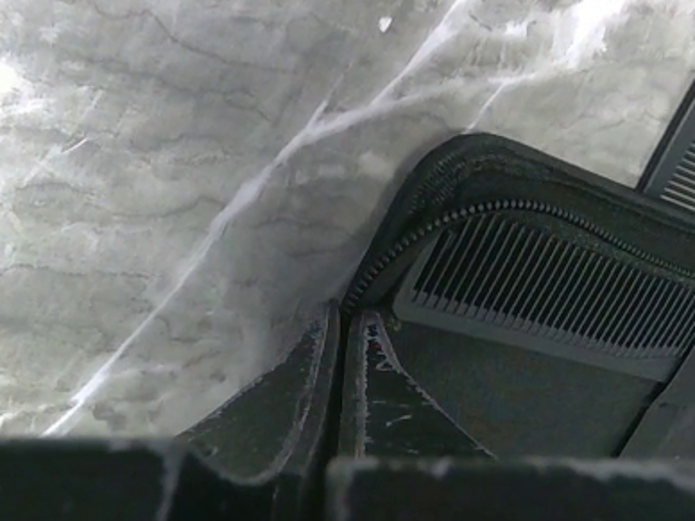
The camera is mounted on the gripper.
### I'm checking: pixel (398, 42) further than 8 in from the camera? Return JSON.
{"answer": false}

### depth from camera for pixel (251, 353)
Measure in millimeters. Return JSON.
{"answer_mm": 159}

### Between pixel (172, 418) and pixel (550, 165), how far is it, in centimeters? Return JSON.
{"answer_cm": 10.2}

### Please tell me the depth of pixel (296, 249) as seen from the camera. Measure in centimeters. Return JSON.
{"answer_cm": 15.1}

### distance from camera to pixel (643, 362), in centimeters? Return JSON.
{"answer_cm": 18.3}

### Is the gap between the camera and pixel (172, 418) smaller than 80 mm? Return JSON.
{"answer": false}

